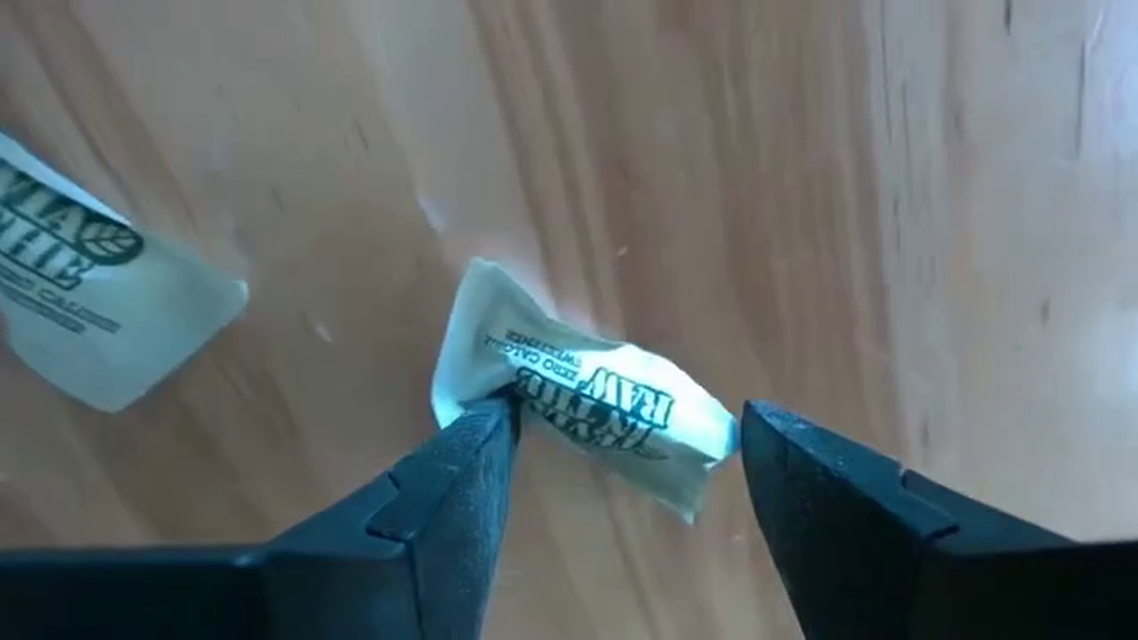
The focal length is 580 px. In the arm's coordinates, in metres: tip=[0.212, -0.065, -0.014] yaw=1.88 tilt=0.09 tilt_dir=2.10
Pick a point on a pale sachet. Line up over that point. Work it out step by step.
Pale sachet: at (610, 397)
Going straight down, the gripper lands at: (633, 419)
Error right in the picture ≈ -0.005 m
Error up in the picture ≈ 0.009 m
Picture right, in the arm's axes = (cos(yaw), sin(yaw)) = (cos(1.88), sin(1.88)) = (-0.304, 0.953)
Picture up, in the arm's axes = (-sin(yaw), cos(yaw)) = (-0.953, -0.304)
Move = error right × picture right + error up × picture up = -0.005 × (-0.304, 0.953) + 0.009 × (-0.953, -0.304) = (-0.007, -0.008) m
Target = tip + move = (0.212, -0.065) + (-0.007, -0.008) = (0.205, -0.073) m
Distance to move = √((-0.007)² + (-0.008)²) = 0.011 m
Lined up to begin with (within 0.02 m)? 0.011 < 0.02, so yes
